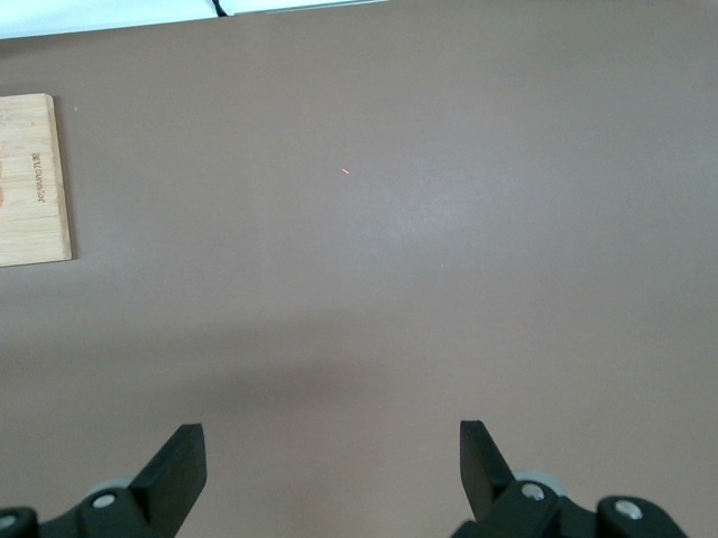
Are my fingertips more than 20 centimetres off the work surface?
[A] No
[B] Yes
B
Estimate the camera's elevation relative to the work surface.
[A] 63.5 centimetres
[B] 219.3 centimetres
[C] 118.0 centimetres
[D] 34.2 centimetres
A
